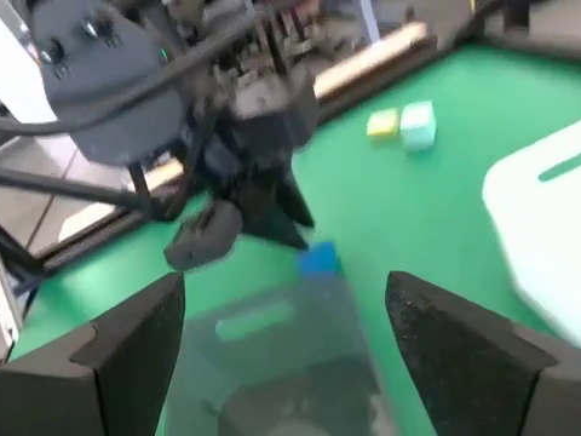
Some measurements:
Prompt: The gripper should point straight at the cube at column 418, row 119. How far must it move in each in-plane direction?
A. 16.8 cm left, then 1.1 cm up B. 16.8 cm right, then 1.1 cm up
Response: B. 16.8 cm right, then 1.1 cm up

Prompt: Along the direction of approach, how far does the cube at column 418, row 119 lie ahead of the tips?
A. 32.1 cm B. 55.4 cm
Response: A. 32.1 cm

